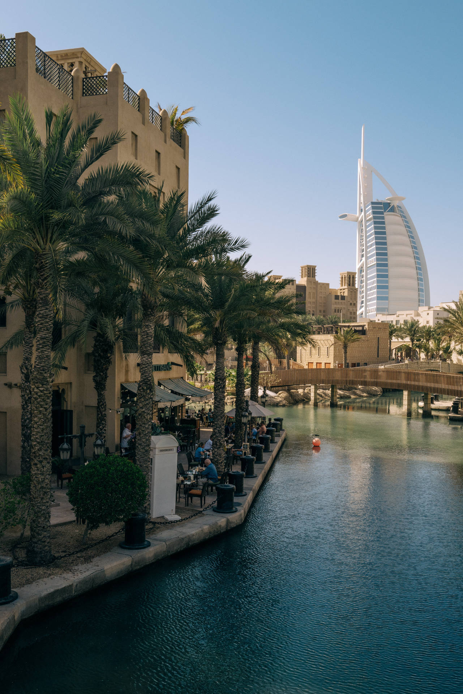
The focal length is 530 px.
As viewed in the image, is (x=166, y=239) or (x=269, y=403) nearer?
(x=166, y=239)

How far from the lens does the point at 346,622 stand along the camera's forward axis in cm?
1026

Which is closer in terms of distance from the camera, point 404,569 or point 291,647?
point 291,647

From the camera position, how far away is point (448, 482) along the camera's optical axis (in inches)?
928

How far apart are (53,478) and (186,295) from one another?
29.3ft

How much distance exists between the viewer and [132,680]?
8211 mm

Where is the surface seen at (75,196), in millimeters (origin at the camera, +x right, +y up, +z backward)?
(-3418, 3295, -11703)

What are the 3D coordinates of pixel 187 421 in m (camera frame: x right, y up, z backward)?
(-2.59, -4.36, -31.20)

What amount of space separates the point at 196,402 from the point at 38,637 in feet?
150

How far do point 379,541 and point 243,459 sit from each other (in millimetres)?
7677

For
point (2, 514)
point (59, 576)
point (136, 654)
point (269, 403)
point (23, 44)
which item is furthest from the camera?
point (269, 403)

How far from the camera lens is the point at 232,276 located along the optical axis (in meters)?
20.1

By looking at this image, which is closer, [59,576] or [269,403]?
[59,576]

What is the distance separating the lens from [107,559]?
465 inches

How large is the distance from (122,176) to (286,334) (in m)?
22.6

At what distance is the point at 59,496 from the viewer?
58.0 feet

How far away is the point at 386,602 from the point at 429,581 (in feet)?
6.04

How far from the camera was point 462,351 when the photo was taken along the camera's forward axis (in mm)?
55031

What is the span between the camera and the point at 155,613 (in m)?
10.4

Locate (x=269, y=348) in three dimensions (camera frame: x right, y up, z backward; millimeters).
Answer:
(5648, -296, -79562)

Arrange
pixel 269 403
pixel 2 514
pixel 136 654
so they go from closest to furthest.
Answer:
pixel 136 654
pixel 2 514
pixel 269 403

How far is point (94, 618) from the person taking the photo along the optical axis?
32.8 feet

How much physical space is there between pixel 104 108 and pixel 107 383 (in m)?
12.7
